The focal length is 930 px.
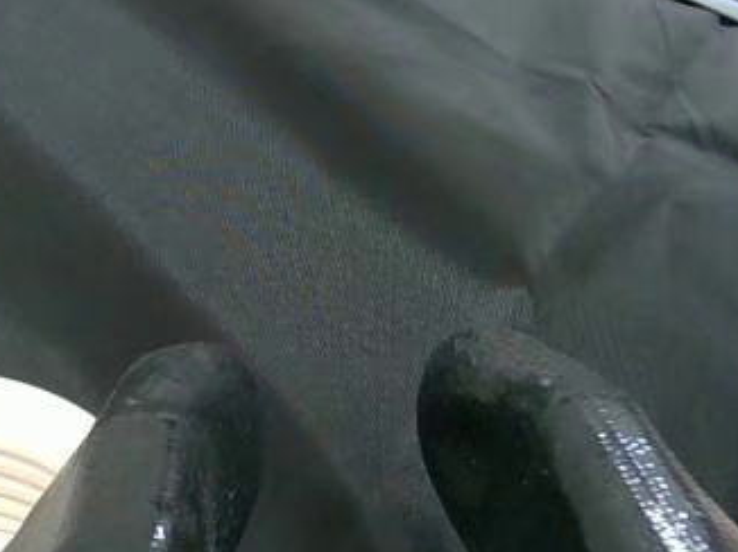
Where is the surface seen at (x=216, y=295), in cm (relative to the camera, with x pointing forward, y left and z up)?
(15.9, 2.7, -0.3)

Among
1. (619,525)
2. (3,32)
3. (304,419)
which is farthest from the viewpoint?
(3,32)

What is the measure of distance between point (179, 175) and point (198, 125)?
0.060ft

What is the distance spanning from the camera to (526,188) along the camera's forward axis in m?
0.201

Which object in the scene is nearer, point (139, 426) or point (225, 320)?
point (139, 426)

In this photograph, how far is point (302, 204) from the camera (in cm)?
18.5

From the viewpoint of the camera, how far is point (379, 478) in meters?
0.130

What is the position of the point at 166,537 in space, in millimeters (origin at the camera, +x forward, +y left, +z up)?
(61, 14, -18)

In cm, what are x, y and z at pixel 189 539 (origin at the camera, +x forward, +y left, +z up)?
(6.2, 1.3, -1.8)

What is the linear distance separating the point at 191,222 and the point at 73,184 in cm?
2.4

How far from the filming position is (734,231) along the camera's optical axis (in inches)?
8.82

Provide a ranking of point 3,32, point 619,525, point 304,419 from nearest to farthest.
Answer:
point 619,525
point 304,419
point 3,32

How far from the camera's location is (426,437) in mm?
98

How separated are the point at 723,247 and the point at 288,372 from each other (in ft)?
0.391

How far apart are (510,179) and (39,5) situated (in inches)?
4.56

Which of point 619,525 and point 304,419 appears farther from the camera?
point 304,419

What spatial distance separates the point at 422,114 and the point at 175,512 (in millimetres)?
155

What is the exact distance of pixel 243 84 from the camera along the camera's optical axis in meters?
0.210

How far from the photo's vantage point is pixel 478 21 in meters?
0.261

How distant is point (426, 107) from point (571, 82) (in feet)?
0.191

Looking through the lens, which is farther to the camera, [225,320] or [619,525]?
[225,320]

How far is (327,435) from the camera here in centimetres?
13.7

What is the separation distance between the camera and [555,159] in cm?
21.1
